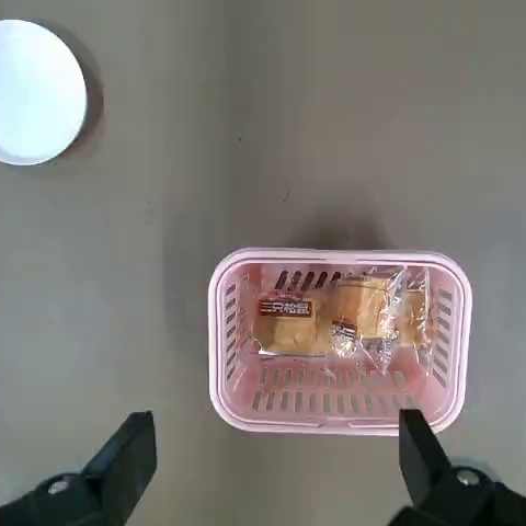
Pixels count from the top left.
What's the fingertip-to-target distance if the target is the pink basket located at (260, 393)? about 0.381 metres
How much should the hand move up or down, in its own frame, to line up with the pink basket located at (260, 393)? down by 0.145 metres
